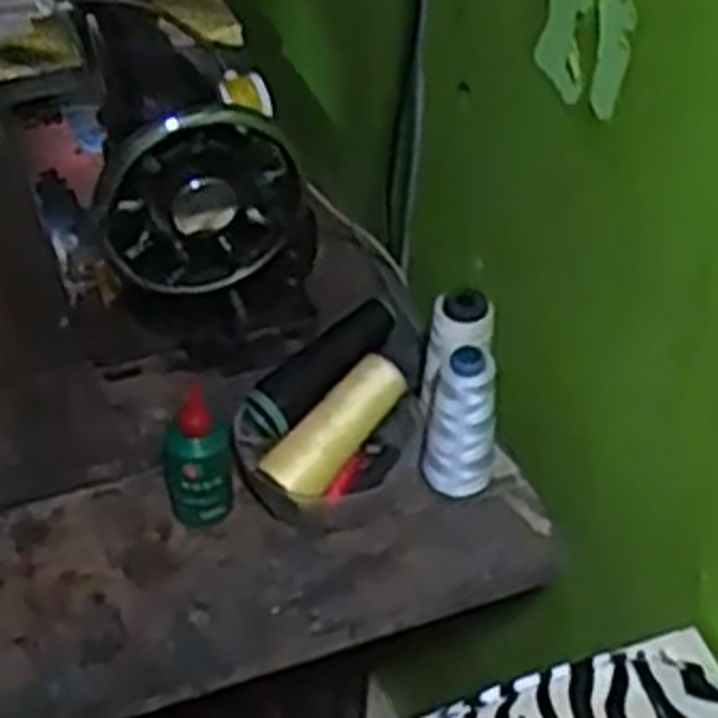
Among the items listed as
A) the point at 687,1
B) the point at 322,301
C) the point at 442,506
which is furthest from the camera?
the point at 322,301

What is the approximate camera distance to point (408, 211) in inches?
40.51

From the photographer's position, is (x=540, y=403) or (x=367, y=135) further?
(x=367, y=135)

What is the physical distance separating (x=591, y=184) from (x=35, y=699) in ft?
1.681

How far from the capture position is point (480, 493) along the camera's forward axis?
858 millimetres

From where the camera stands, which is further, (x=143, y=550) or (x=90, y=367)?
(x=90, y=367)

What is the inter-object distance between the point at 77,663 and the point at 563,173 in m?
0.483

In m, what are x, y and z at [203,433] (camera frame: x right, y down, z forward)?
(-0.099, 0.048, 0.788)

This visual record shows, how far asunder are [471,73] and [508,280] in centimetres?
16.2

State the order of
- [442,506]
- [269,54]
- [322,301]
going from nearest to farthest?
[442,506] → [322,301] → [269,54]

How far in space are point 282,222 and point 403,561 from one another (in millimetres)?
247

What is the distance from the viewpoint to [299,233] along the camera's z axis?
0.851m

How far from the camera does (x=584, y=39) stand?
0.748m

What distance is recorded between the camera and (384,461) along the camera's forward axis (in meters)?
0.859

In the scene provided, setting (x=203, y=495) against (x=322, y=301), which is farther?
(x=322, y=301)

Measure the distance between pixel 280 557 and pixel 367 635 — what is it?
81mm

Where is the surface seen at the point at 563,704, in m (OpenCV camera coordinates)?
(0.108, 0.182, 0.656)

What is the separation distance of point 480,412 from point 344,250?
0.891 ft

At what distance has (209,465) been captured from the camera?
78.7 centimetres

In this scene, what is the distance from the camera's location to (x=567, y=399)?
88.7 cm

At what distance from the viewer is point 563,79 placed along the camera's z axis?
2.552ft

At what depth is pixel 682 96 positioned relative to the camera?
83.9cm

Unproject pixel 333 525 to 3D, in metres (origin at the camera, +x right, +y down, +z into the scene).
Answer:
(-0.018, 0.113, 0.842)
